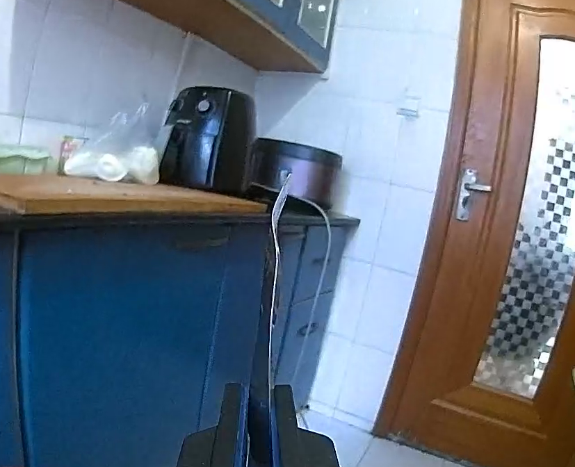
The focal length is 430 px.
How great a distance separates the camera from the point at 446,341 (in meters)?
1.423

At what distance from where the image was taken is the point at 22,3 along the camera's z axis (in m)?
0.771

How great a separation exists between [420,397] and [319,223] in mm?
781

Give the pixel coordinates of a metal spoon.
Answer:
(272, 296)

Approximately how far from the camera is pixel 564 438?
1209 mm

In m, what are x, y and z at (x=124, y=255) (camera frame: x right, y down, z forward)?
(-0.245, 0.029, 0.612)

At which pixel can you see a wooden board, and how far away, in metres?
(90,195), 0.533 metres

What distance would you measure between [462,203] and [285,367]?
0.816m

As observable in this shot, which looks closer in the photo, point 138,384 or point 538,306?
point 138,384

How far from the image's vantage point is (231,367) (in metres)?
1.001

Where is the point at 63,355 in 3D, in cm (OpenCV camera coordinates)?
(-31.8, 16.7, 53.3)

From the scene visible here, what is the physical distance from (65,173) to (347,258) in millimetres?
1033

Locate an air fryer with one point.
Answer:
(205, 140)

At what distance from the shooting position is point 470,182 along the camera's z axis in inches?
54.44

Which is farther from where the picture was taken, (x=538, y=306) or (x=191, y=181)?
(x=538, y=306)

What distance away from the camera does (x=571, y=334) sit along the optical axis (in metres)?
1.229

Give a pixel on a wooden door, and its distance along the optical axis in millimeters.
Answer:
(535, 226), 1296 millimeters

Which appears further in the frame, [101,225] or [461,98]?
[461,98]

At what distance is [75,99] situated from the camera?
0.994 meters

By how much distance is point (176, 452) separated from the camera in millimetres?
853

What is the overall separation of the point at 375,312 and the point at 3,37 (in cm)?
145.4
